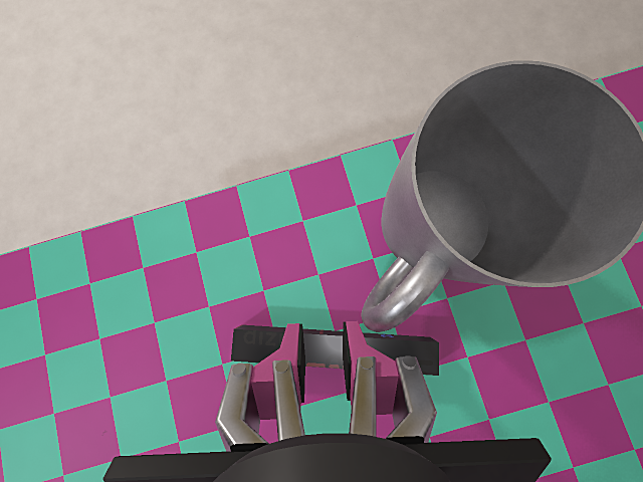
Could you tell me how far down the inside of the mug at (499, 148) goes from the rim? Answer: 8.1cm.
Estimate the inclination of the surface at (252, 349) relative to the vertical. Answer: 90 deg.
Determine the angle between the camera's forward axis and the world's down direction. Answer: 8 deg.
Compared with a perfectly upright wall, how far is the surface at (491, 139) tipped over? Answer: 3 deg.
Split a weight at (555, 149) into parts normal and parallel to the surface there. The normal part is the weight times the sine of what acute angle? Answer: 2 deg.
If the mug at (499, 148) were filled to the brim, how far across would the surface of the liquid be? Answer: 7.0cm.
